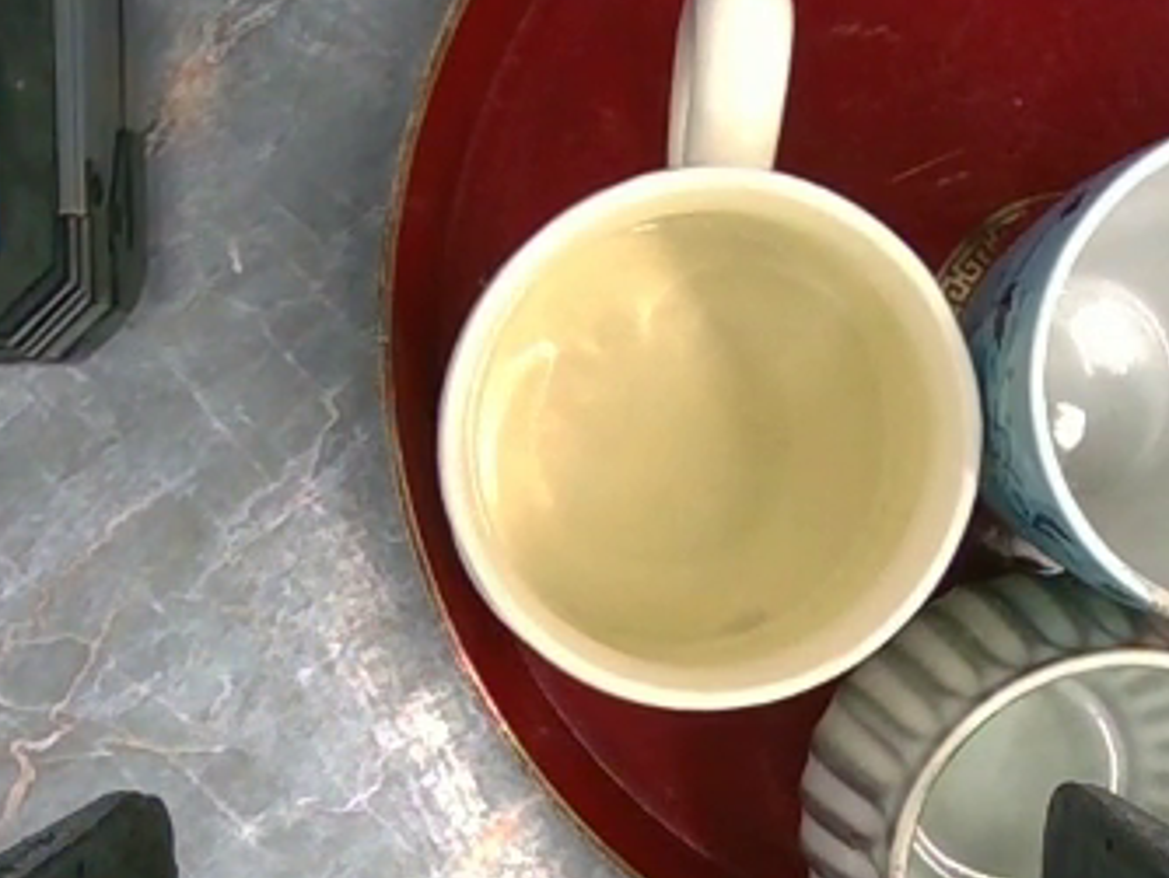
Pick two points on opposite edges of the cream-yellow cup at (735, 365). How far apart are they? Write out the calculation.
Physical size ~ 8.5 cm
Endpoints: (539, 232), (964, 521)
Apparent size = sqrt((964 - 539)**2 + (521 - 232)**2) = 514 px
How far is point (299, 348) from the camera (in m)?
0.33
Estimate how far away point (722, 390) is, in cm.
31.6
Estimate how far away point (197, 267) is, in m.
0.33
